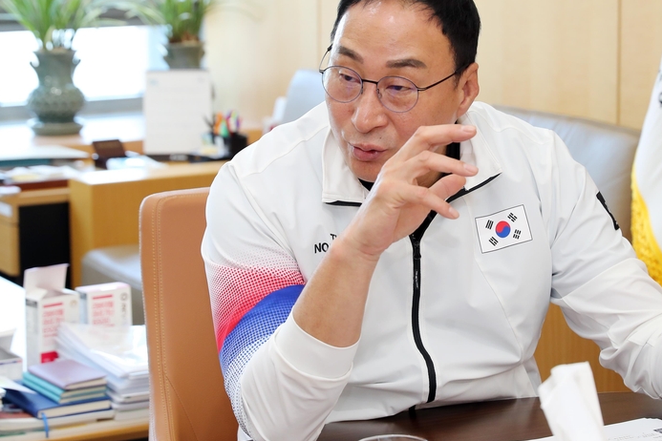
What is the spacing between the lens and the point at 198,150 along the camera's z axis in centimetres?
424

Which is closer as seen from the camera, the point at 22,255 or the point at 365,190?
the point at 365,190

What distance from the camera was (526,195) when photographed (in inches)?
65.9

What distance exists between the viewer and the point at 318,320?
1.38 metres

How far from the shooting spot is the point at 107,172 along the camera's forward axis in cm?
396

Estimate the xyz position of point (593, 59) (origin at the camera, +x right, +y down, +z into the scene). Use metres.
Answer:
(0.70, -0.43, 3.24)

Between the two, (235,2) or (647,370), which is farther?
(235,2)

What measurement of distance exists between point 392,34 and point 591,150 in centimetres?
153

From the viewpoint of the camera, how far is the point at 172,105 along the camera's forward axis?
4257 mm

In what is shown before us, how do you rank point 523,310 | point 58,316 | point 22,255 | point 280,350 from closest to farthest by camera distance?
point 280,350 → point 523,310 → point 58,316 → point 22,255

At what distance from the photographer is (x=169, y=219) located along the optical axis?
173 centimetres

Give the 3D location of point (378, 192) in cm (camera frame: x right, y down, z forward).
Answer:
(5, -3, 135)

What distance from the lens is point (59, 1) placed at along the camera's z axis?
15.4 feet

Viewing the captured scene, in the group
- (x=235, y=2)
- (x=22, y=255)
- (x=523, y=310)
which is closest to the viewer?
(x=523, y=310)

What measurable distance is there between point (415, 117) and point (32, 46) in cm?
380

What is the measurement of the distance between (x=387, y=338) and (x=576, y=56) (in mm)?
1908

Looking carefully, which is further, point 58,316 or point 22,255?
point 22,255

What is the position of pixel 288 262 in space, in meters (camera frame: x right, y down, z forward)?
(-0.05, 0.05, 1.59)

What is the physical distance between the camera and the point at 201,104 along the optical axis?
4.27 metres

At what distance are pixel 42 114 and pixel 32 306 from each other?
2.36m

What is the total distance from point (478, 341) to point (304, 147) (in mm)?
347

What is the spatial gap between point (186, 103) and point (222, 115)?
0.53 feet

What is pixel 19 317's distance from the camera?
284cm
